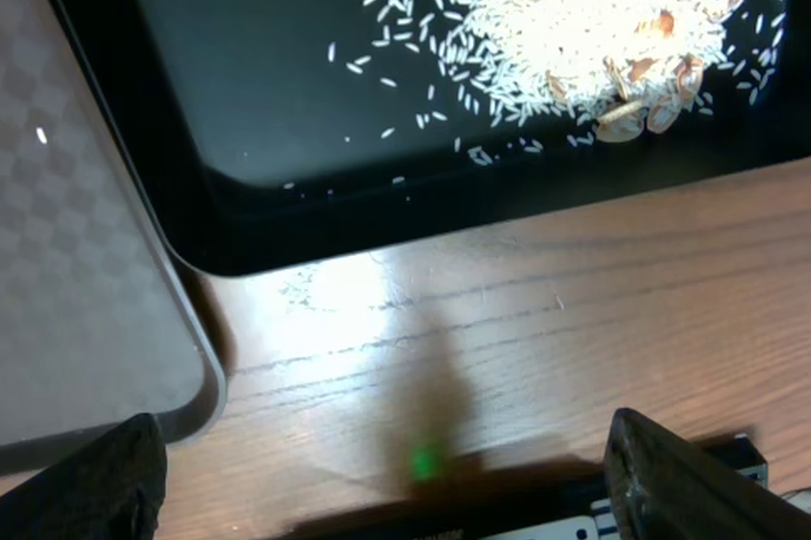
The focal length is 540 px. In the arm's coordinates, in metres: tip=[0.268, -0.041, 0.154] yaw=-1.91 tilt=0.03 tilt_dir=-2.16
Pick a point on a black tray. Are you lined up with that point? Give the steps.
Black tray: at (243, 19)
Going straight down, the gripper lands at: (364, 180)
Offset right in the image ≈ -0.048 m
Offset up in the image ≈ 0.068 m
Image right, in the arm's axes = (cos(yaw), sin(yaw)) = (cos(-1.91), sin(-1.91)) = (-0.333, -0.943)
Image up, in the arm's axes = (-sin(yaw), cos(yaw)) = (0.943, -0.333)
Move = offset right · image right + offset up · image up = -0.048 · (-0.333, -0.943) + 0.068 · (0.943, -0.333) = (0.080, 0.023) m
Goal = tip + move = (0.268, -0.041) + (0.080, 0.023) = (0.348, -0.018) m
Length of the move = √(0.080² + 0.023²) = 0.083 m
Lined up (within 0.02 m)? 0.083 ≥ 0.02, so no
